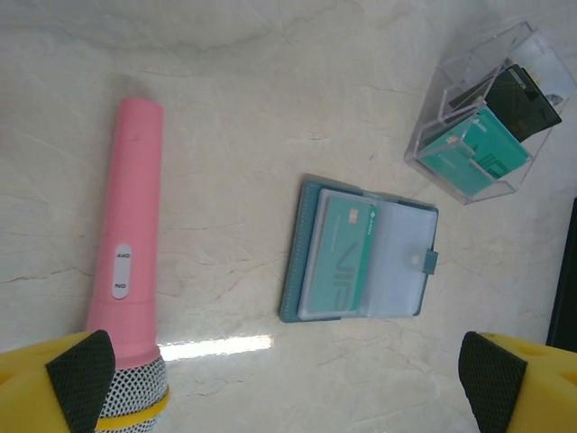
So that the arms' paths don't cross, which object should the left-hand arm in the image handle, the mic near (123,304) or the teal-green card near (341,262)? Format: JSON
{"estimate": "the mic"}
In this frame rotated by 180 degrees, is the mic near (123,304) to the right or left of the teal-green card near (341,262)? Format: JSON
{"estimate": "right"}
